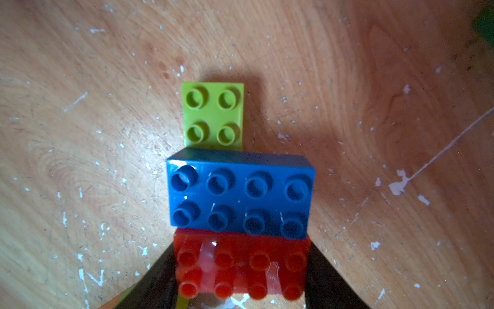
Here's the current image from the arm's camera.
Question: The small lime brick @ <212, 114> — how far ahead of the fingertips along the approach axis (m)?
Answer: 0.024 metres

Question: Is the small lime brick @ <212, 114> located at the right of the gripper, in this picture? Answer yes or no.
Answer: no

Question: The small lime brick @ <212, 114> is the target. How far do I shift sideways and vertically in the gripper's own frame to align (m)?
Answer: left by 0.016 metres and up by 0.064 metres

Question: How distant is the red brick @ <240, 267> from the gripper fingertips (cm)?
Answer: 1.6 centimetres

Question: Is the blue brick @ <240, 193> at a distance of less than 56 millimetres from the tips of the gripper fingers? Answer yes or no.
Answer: yes

